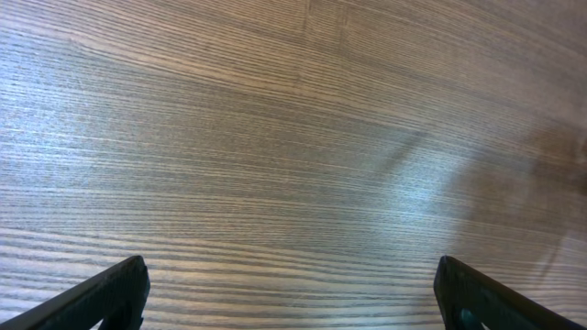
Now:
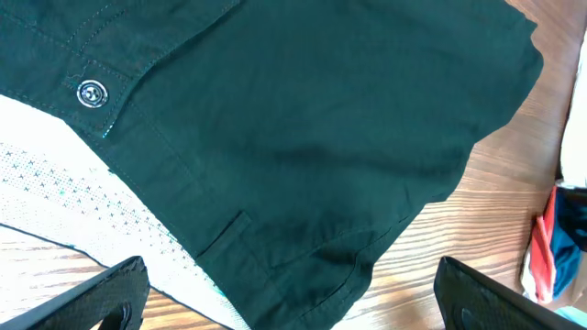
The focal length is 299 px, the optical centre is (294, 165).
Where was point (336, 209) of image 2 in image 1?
hidden
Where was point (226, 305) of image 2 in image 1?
out of view
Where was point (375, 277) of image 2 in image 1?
out of view
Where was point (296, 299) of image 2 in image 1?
out of view
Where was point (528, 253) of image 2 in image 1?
out of view
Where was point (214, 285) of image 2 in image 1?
out of view
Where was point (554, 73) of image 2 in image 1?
out of view
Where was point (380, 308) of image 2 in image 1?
out of view
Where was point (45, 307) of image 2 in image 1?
on the gripper
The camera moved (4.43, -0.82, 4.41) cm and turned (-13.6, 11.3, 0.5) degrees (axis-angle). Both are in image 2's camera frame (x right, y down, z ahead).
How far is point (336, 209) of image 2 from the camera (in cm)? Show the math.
Same point in image 1: hidden, so can't triangulate
Estimated depth ~ 27.5 cm
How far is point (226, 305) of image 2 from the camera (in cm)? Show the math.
Same point in image 1: out of view, so can't triangulate
Estimated depth ~ 24.3 cm
